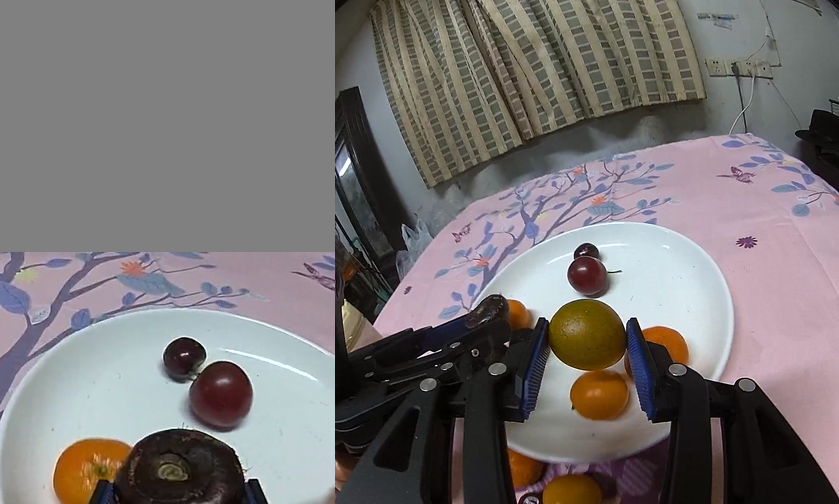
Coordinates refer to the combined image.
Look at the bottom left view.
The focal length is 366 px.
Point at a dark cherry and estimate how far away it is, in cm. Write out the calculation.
Pixel: (184, 358)
Edge pixels: (170, 377), (194, 340)
Size in the image = sqrt((194 - 170)^2 + (377 - 340)^2) = 44 px
Actual size: about 3.0 cm
Distance = focal length * actual size / size in the image = 366 * 3.0 / 44 = 25.0 cm
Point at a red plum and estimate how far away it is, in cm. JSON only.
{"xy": [221, 395], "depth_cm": 21.1}
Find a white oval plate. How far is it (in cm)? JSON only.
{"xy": [301, 437], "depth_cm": 23.5}
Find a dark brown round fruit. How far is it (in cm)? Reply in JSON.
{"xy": [179, 489], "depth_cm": 10.7}
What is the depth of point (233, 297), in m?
0.36
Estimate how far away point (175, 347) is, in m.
0.24
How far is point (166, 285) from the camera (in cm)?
34.8
